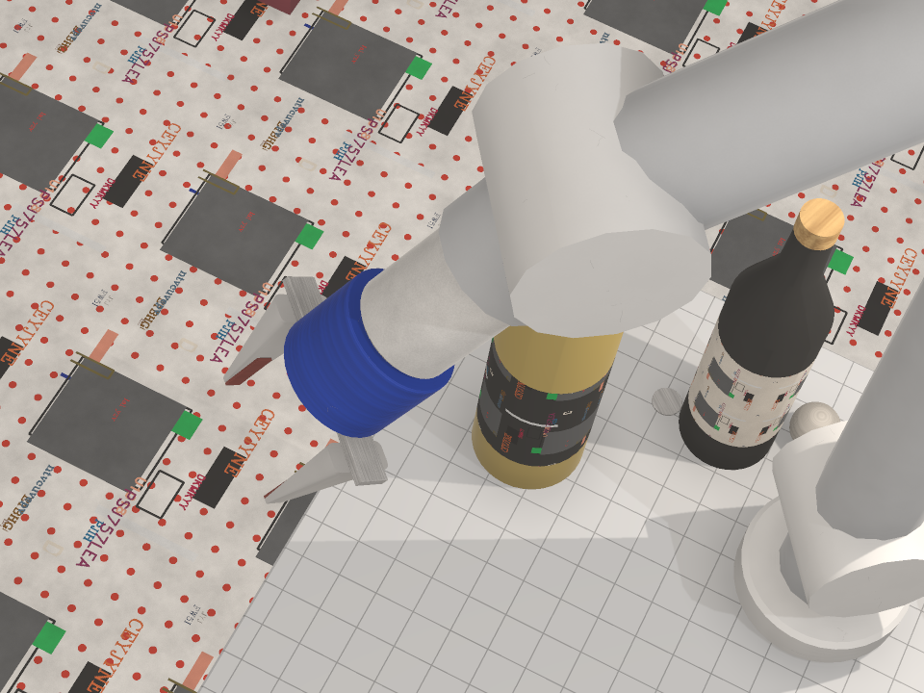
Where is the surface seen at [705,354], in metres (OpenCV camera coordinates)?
(0.180, 0.006, 1.521)

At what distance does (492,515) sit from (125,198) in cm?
125.4

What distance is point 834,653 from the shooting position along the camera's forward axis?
4.921 ft

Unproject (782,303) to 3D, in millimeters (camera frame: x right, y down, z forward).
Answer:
(219, -29, 1408)

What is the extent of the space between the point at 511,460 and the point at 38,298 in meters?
1.21

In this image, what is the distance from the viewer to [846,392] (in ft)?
5.37

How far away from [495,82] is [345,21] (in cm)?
188.0

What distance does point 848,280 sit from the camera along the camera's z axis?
2723 millimetres

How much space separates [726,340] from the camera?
146.3cm

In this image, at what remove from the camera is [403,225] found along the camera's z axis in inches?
106.17

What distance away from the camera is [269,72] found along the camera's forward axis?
9.176ft

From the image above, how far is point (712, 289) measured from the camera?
2695mm

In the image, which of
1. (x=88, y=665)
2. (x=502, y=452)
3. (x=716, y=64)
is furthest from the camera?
(x=88, y=665)

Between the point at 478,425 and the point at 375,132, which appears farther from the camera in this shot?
the point at 375,132

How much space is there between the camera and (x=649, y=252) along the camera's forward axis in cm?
96.7

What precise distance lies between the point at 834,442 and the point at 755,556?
13.3 centimetres

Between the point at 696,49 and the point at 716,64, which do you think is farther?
the point at 696,49

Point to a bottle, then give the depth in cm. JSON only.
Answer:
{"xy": [763, 346], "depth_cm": 143.1}
